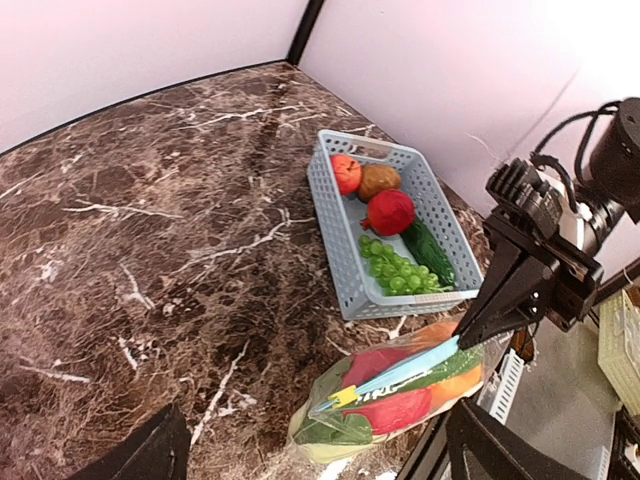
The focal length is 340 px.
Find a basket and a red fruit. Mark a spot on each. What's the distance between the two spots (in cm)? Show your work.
Basket: pixel (361, 295), depth ~ 38.7 cm
Red fruit: pixel (390, 209), depth ~ 49.4 cm
Difference across the image ~ 12.4 cm
Depth difference = 49.4 - 38.7 = 10.7 cm
Straight-line distance = sqrt(difference across the image**2 + depth difference**2) = sqrt(12.4**2 + 10.7**2) = 16.4 cm
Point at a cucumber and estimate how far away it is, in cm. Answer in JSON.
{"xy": [421, 242], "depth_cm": 52.0}
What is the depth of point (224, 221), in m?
0.457
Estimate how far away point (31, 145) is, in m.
0.401
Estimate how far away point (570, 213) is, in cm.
20.1
